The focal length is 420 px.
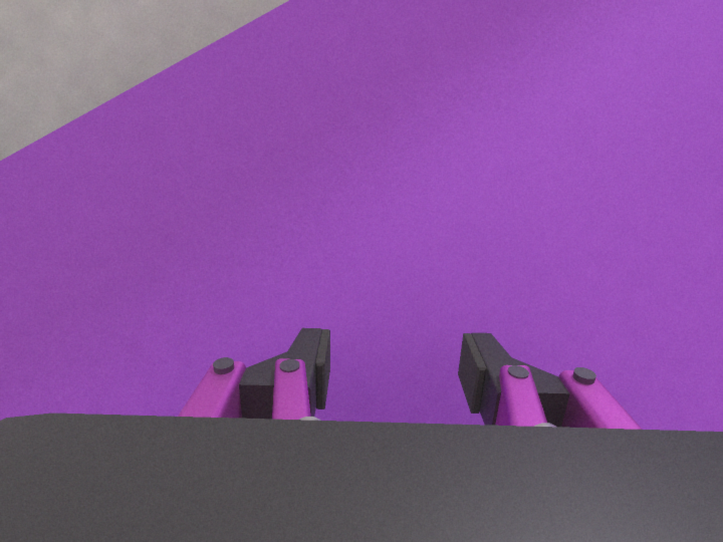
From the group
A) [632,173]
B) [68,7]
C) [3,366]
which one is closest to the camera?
[3,366]

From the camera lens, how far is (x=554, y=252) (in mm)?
153

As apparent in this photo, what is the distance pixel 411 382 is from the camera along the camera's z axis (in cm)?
13.5

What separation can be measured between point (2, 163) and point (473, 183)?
179mm

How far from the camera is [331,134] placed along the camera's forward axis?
0.167 meters

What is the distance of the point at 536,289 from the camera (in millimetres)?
148

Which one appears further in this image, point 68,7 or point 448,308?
point 68,7

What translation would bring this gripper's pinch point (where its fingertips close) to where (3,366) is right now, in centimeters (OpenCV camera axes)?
(-12.3, 0.7, 1.3)

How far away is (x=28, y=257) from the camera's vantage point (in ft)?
0.475

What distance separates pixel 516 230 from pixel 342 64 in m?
0.102

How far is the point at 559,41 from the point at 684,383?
152 mm

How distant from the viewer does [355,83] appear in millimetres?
177

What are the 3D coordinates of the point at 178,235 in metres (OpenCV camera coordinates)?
(-0.066, -0.013, 0.150)

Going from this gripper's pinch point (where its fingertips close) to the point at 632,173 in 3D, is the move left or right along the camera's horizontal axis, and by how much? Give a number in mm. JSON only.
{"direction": "right", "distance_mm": 99}

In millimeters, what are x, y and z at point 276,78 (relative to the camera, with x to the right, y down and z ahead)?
(-36, -81, 176)

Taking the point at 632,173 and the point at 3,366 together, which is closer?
the point at 3,366

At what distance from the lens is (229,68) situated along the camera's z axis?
177 millimetres

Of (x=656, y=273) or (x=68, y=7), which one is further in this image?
(x=68, y=7)

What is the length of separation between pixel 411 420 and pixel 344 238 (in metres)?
0.066

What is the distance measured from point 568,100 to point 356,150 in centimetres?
9.5

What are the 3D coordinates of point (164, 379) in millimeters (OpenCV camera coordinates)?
(-63, 35, 133)

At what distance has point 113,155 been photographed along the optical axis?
0.526ft

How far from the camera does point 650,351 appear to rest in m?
0.142

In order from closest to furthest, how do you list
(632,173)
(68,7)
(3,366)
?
(3,366), (632,173), (68,7)

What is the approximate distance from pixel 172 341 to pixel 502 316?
0.111 m

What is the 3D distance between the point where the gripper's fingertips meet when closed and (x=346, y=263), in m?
0.042
